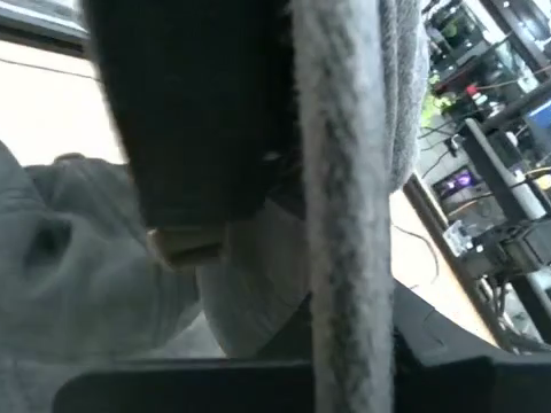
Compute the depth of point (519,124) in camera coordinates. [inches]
37.4 in.
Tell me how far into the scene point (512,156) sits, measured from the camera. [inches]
37.9 in.
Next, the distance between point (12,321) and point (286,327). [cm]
14.0 cm.
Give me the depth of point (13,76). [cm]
26.7 cm.
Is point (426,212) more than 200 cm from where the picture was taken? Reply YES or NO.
NO.
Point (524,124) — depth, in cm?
94.8 cm.
